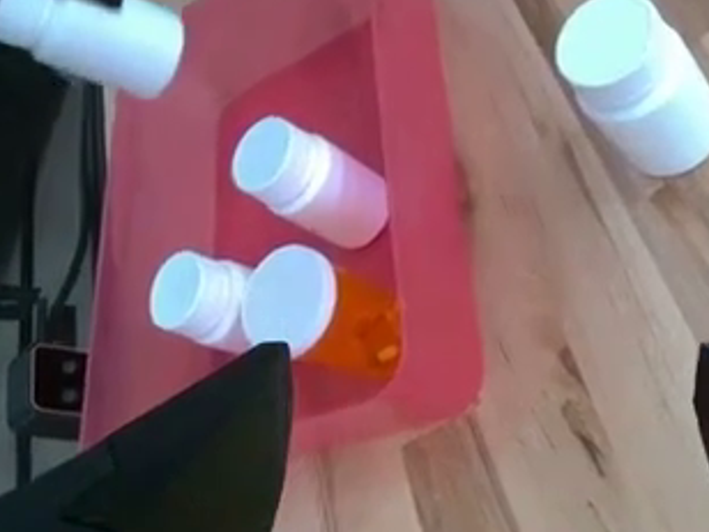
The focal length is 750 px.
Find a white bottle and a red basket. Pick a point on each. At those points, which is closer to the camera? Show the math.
White bottle: at (622, 58), depth ≈ 23.7 cm
Red basket: at (311, 31), depth ≈ 43.4 cm
Depths: 23.7 < 43.4
Answer: white bottle
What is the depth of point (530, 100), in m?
0.343
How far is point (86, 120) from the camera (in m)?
0.597
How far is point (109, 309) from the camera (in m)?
0.371
